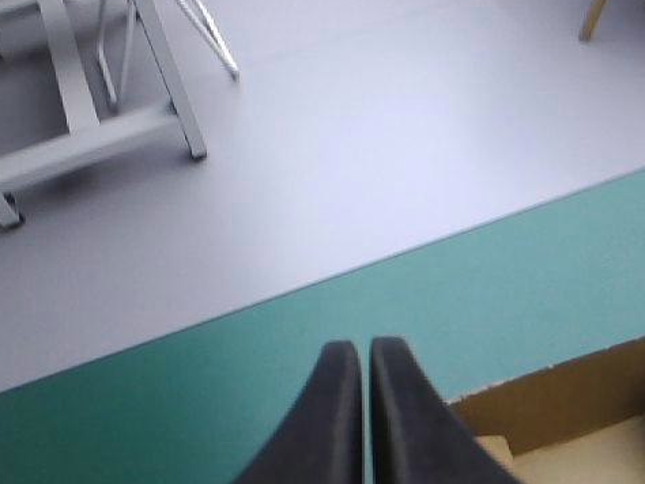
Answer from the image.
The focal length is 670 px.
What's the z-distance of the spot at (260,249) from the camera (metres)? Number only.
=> 1.881
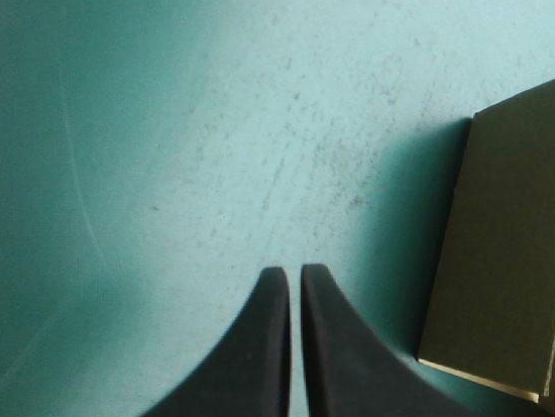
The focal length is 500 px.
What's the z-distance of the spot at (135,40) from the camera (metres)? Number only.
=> 0.285
